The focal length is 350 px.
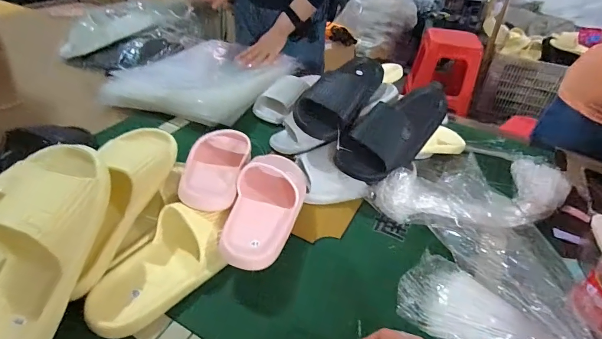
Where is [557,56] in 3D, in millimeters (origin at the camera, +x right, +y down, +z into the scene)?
(1467, -647, 2020)

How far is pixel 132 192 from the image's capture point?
46.9 cm

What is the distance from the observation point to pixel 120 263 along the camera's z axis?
466mm

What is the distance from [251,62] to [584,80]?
0.810m

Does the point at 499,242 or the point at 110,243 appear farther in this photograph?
the point at 499,242

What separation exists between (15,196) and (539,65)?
2.508 meters

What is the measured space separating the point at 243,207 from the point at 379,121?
10.90 inches

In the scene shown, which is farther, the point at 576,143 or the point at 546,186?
the point at 576,143

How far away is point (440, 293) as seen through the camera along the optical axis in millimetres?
464

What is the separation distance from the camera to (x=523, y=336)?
1.360 feet

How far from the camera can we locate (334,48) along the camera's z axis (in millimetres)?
2207

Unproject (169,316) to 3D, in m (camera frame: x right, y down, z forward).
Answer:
(-0.164, 0.183, 0.440)

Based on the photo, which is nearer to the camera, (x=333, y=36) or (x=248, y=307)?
(x=248, y=307)

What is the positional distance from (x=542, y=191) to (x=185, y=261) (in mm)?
607

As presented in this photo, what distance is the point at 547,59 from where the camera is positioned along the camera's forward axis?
2074 millimetres

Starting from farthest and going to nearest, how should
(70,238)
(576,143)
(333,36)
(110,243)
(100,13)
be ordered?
(333,36) > (100,13) > (576,143) > (110,243) > (70,238)

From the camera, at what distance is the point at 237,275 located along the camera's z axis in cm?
49.1

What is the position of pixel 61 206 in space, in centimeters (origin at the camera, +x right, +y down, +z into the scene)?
(-27.5, 4.2, 40.5)

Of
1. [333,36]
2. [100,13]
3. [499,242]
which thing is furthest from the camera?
[333,36]

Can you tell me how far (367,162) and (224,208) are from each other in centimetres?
25.7

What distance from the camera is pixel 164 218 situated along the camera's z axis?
500 mm

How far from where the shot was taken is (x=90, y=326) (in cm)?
40.6

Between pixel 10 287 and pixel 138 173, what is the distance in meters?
0.183
